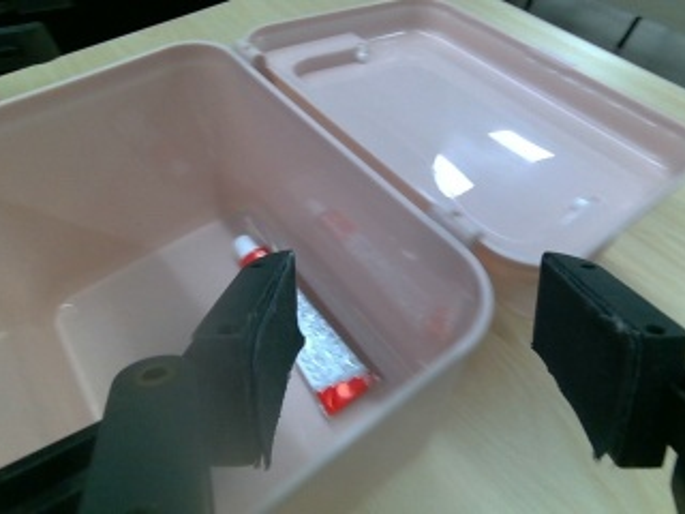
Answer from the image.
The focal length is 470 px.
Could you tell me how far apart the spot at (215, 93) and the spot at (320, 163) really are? Between the spot at (215, 93) and the spot at (320, 163), the distance is 9.4 cm.
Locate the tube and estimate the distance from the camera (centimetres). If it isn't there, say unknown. (324, 354), 25.4 cm
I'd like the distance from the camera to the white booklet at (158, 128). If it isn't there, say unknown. unknown
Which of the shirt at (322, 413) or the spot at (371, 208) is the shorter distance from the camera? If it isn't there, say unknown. unknown
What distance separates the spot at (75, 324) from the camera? Along the camera's viewing axis, the spot at (75, 324) is 28.8 cm out.
